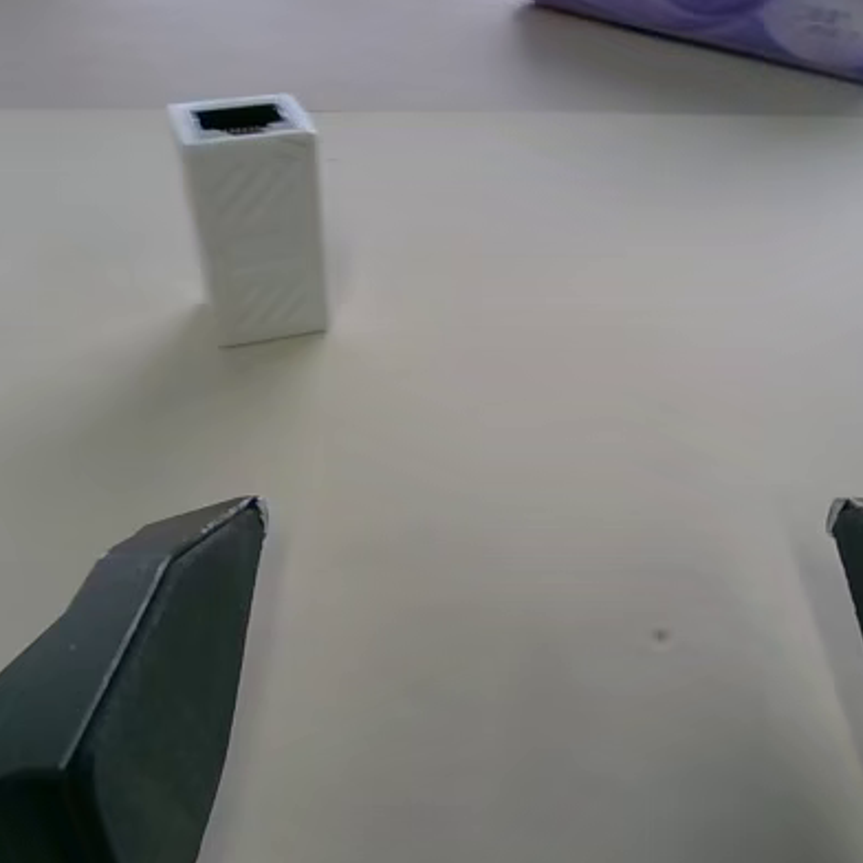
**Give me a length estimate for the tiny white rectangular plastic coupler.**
1.6 inches

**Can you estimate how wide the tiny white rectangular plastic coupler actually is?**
0.8 inches

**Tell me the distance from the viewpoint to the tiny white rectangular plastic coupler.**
5.5 inches

